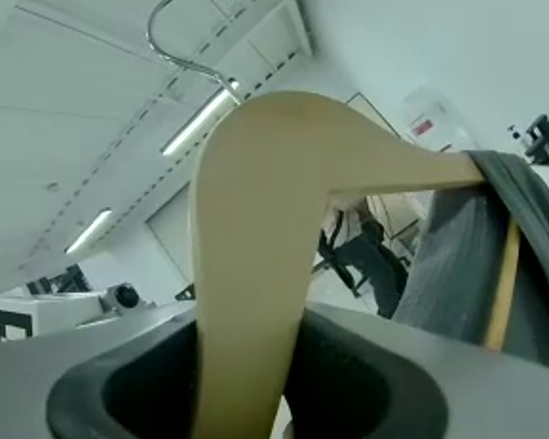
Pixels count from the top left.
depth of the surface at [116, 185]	13 feet
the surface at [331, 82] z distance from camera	13 feet
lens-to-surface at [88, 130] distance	8 feet
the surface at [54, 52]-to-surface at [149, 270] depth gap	14 feet
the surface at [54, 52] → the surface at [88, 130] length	4 feet
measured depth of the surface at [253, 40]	9 feet
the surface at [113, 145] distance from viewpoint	10 feet
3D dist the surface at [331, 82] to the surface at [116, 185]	12 feet
